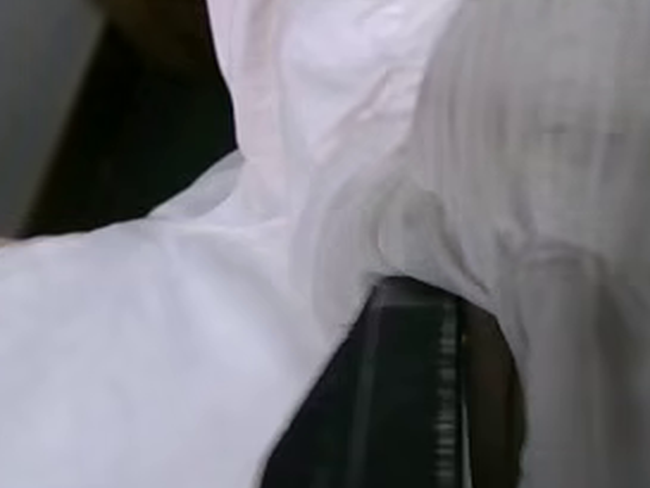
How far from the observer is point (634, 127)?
0.06 meters

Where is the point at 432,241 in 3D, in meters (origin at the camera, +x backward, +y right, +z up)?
(-0.075, 0.009, 0.000)

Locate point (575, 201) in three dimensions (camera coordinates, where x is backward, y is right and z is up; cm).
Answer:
(-6.3, 1.7, 0.3)

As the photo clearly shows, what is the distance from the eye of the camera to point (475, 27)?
0.07 m

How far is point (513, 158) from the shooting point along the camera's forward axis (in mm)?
67

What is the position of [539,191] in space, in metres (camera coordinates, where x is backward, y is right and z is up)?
(-0.065, 0.015, 0.004)

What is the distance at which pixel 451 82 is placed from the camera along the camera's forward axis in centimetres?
7.3

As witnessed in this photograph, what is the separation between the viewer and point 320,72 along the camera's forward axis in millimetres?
132

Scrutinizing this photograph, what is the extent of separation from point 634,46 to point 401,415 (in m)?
0.03

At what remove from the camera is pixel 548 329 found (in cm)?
6.2

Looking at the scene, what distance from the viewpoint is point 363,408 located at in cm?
6.7

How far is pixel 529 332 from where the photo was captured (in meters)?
0.06

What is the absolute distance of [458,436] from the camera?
6.3cm
